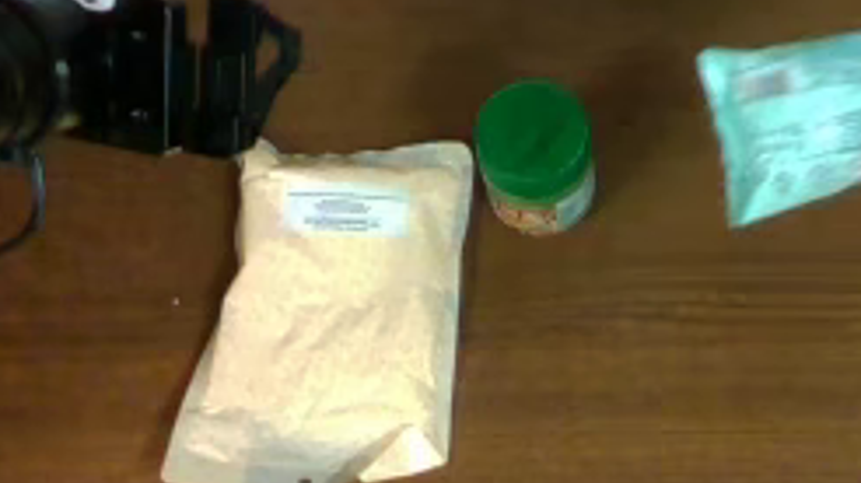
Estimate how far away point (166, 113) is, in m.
0.637
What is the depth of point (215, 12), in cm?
64.9
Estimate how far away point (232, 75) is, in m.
0.646
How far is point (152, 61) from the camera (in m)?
0.633
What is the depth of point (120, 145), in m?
0.648
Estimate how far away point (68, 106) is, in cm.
61.6
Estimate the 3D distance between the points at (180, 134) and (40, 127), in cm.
5.7
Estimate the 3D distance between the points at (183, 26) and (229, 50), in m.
0.020
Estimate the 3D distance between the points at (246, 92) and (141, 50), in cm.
4.4
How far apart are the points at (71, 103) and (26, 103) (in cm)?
2.7
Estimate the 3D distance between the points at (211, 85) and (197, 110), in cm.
1.3
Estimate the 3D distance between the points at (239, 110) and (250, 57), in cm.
2.2
